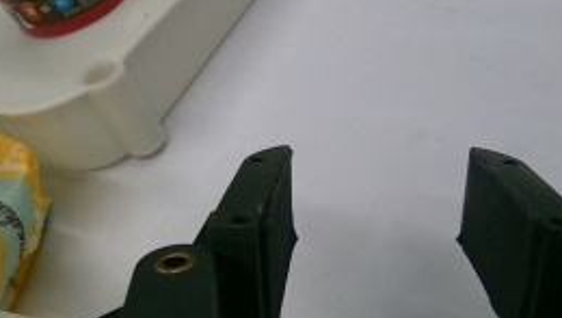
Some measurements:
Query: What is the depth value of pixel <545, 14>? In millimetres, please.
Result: About 192 millimetres
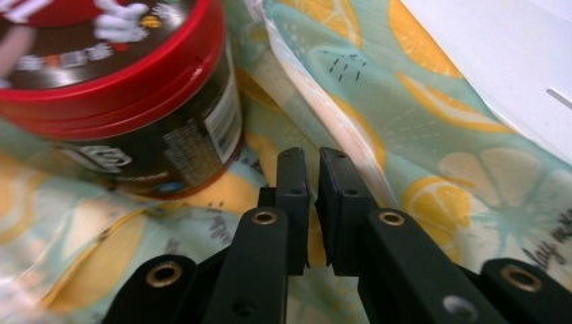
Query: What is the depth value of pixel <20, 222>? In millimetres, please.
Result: About 86 millimetres
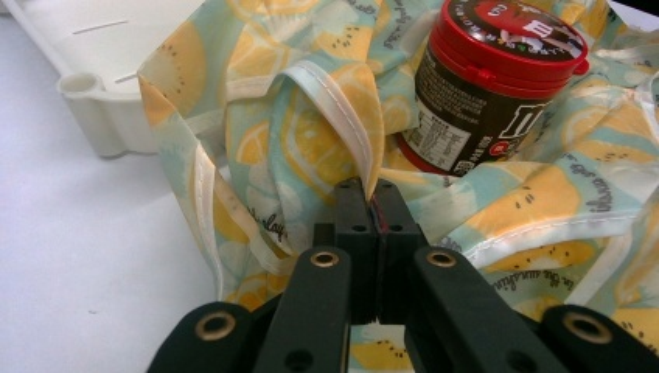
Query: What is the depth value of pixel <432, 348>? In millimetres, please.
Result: About 65 millimetres
